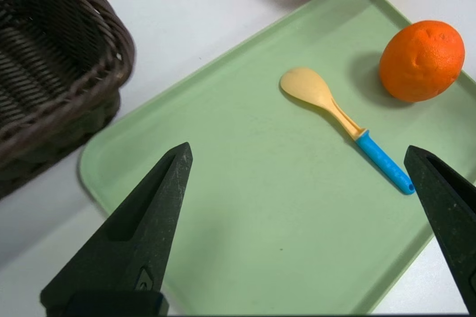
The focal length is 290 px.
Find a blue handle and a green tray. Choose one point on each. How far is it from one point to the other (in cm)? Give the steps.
Blue handle: pixel (384, 161), depth ≈ 28.4 cm
Green tray: pixel (138, 134), depth ≈ 26.6 cm
Gap in the image plane ≈ 23.6 cm
Depth gap = 28.4 - 26.6 = 1.8 cm
Total distance = sqrt(gap in the image plane^2 + depth gap^2) = sqrt(23.6^2 + 1.8^2) = 23.7 cm
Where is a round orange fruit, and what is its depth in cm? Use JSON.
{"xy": [421, 59], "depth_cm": 26.0}
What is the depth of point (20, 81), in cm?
25.5
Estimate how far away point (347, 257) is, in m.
0.259
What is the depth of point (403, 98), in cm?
29.9
